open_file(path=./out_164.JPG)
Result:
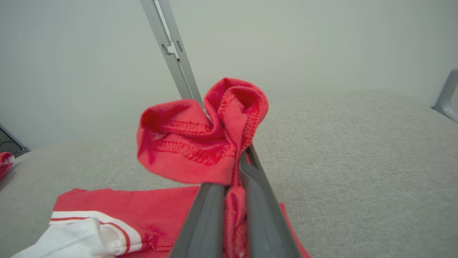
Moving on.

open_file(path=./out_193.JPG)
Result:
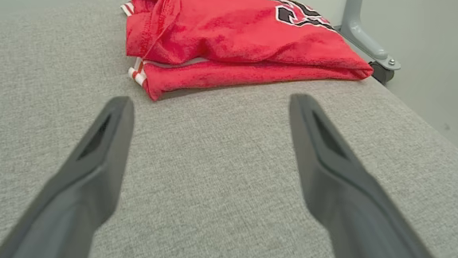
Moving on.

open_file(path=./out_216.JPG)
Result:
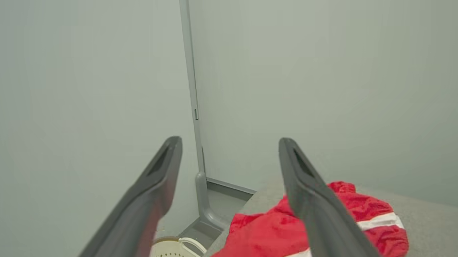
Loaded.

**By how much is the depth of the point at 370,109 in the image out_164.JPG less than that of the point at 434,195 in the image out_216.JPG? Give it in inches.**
14.2 in

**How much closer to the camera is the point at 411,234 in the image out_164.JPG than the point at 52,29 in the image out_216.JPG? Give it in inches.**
10.1 in

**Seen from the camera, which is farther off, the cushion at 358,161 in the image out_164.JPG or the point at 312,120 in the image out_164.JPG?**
the point at 312,120 in the image out_164.JPG

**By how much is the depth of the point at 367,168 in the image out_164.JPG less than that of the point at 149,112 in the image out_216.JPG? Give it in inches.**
15.6 in

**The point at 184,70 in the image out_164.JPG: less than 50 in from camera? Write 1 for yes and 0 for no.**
1

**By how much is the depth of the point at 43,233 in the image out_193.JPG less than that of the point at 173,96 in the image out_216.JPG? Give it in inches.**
23.5 in

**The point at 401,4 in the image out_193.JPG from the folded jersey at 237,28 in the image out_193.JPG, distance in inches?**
61.1 in

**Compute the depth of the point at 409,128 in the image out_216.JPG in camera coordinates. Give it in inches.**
25.5 in

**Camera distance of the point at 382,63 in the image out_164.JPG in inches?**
23.2 in

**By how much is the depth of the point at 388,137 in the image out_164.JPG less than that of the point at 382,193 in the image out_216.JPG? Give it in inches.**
8.6 in

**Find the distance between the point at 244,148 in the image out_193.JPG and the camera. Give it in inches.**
10.7 in

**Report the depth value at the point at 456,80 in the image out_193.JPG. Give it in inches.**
48.2 in

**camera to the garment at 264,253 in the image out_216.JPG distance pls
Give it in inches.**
11.7 in

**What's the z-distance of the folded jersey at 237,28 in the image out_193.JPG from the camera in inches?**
13.4 in

